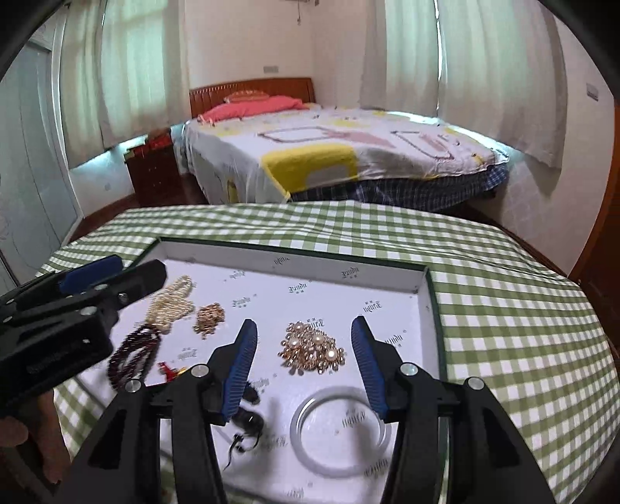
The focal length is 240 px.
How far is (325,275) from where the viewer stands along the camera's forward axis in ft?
0.809

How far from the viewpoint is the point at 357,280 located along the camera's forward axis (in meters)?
0.240

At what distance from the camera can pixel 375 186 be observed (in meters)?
0.541

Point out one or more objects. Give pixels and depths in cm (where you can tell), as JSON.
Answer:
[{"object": "white bangle", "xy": [341, 430]}, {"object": "dark wooden nightstand", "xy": [155, 175], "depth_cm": 166.6}, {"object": "bed", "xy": [349, 155], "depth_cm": 47.5}]

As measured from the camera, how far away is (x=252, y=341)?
107mm

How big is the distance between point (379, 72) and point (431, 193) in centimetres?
143.0

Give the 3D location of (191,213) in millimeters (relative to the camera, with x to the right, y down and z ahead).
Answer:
(-208, -100, 401)

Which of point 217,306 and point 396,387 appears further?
point 217,306

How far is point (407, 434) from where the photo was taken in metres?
0.046

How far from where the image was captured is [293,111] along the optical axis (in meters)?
1.604

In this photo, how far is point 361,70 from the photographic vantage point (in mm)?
1558

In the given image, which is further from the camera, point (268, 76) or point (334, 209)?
point (268, 76)

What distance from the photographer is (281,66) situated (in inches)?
76.32

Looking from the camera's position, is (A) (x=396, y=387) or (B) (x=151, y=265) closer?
(A) (x=396, y=387)

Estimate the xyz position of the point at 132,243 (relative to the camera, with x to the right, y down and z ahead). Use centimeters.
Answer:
(-29.9, -4.1, 33.9)

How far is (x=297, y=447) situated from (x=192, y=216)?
387 mm

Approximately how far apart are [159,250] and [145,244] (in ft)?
0.287

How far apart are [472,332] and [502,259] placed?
209mm
